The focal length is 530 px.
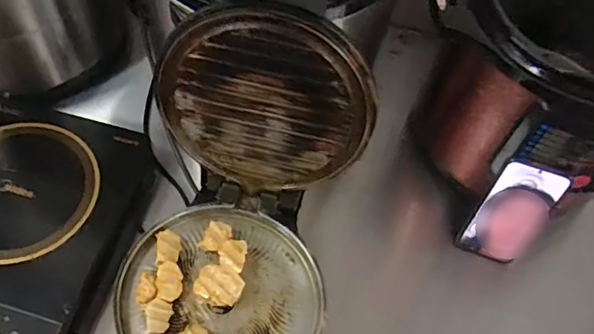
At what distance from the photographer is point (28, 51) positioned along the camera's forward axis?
0.725m

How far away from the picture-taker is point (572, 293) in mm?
835

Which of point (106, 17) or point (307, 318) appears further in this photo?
point (106, 17)

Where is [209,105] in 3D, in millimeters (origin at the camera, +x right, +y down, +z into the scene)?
(-103, -70, 608)

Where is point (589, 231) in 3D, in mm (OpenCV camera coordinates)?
(439, 99, 844)

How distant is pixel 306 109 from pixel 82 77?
44.0 cm

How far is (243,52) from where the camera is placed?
0.557 metres

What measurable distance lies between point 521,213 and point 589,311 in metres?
0.229

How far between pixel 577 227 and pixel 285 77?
579 millimetres

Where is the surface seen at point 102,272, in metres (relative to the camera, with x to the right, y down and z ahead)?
(-0.265, 0.143, 0.687)

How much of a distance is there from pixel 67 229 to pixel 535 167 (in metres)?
0.569

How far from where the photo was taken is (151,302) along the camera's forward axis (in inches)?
23.48

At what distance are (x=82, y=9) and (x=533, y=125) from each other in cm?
61.3

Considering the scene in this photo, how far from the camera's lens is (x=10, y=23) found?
68.1 centimetres

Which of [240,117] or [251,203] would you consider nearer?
[240,117]

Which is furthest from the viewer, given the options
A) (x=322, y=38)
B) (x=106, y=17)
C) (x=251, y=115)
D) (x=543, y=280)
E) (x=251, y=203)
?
(x=543, y=280)

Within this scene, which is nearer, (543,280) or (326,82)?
(326,82)

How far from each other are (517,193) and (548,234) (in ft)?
0.996

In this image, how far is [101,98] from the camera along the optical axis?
0.872 metres

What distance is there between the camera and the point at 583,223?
0.861 meters

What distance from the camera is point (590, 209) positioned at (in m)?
0.859

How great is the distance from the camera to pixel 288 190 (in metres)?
0.682

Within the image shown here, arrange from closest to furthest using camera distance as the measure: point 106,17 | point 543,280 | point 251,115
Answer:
point 251,115, point 106,17, point 543,280
